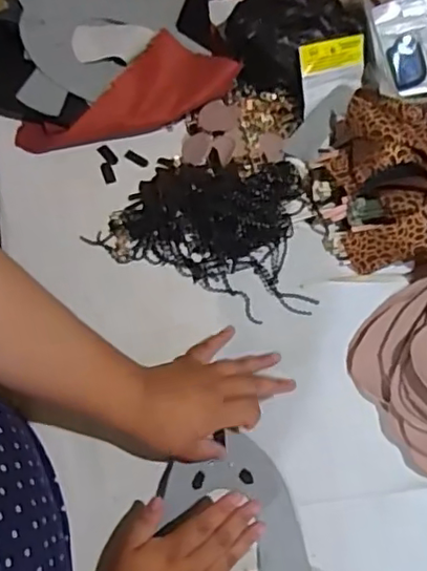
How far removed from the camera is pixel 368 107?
0.680 metres

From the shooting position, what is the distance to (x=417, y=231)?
2.175 feet

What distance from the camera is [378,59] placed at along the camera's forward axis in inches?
29.28

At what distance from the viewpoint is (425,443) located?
62.5 centimetres

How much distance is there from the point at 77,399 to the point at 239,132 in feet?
1.206

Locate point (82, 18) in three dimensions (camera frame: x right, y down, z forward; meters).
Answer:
(-0.156, -0.314, 0.738)

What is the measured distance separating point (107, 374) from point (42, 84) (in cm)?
37.0

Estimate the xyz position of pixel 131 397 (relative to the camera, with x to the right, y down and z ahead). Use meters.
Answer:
(-0.074, 0.102, 0.545)

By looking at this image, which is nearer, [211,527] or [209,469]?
[211,527]

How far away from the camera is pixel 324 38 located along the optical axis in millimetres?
708

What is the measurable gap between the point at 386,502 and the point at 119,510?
27.4 centimetres

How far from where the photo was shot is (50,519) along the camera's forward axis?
0.458 meters

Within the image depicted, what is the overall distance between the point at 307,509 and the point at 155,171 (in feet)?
1.340

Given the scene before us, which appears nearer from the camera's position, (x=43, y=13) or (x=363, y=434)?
(x=363, y=434)

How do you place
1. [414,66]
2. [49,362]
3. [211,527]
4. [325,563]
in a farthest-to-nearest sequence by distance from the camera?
1. [414,66]
2. [325,563]
3. [211,527]
4. [49,362]

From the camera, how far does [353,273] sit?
0.705 m

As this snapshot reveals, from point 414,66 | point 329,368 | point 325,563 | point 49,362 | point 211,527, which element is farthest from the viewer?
point 414,66

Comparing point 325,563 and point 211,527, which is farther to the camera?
point 325,563

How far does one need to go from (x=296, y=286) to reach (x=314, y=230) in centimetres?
7.1

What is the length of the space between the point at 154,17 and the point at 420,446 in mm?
567

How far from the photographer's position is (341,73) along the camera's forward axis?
2.363 feet

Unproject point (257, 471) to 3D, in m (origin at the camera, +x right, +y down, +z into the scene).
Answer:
(0.046, 0.194, 0.625)

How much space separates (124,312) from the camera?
26.12 inches
